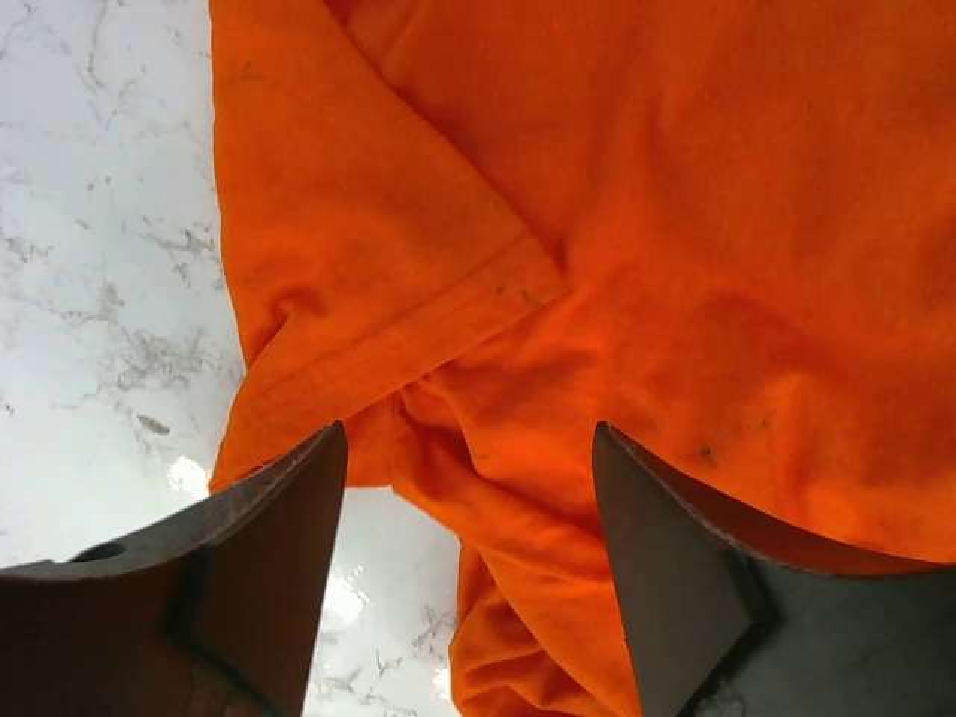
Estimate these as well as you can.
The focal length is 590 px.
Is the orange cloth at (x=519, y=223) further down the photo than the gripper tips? No.
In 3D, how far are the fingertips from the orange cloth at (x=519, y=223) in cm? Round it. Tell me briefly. My estimate: 6 cm.
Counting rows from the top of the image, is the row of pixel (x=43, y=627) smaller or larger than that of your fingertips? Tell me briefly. The row number is larger for pixel (x=43, y=627).
